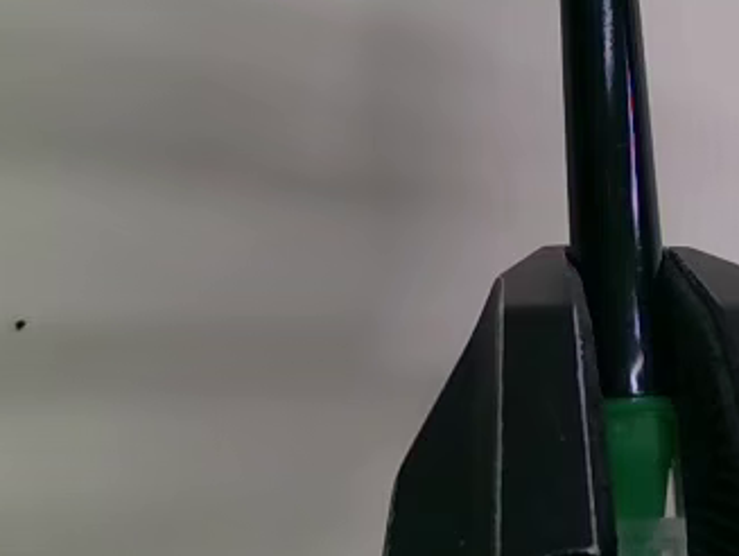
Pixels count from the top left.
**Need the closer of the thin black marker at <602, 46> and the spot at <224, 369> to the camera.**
The thin black marker at <602, 46>

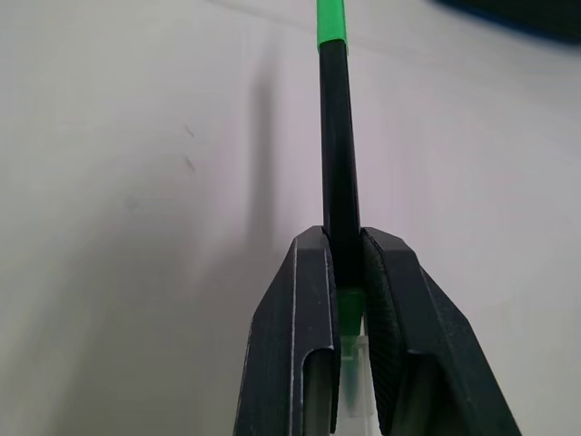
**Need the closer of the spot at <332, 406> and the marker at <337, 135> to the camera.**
The spot at <332, 406>

